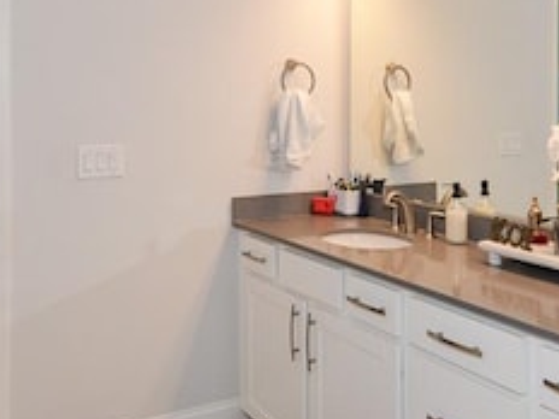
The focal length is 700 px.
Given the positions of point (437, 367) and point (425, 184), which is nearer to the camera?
point (437, 367)

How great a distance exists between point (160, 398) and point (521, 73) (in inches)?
74.4

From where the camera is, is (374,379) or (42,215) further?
(42,215)

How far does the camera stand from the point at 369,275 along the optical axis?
212cm

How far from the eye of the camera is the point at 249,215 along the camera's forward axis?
301 centimetres

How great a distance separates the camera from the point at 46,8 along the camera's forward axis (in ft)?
8.23

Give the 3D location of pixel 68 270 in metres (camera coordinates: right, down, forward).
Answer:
(-0.78, 0.22, 2.67)

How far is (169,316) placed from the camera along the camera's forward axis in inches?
115

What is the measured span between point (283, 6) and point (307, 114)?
0.49m

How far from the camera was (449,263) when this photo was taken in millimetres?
2188

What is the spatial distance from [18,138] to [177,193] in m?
0.64

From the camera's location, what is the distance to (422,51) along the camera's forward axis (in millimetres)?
2792

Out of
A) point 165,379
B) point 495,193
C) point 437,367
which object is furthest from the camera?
point 165,379

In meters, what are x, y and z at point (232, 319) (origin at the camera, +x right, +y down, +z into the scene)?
(-0.19, 0.46, 3.06)

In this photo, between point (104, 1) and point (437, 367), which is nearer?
point (437, 367)

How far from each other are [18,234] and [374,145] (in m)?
1.48

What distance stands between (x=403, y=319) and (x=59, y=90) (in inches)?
58.6

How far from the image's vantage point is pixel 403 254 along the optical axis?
2350 millimetres

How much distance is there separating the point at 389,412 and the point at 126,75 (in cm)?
155

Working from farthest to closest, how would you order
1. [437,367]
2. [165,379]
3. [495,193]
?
[165,379] → [495,193] → [437,367]

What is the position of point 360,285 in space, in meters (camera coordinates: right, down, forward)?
(0.25, 0.23, 2.17)

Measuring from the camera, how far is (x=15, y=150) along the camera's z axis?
8.23ft

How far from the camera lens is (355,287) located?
219cm
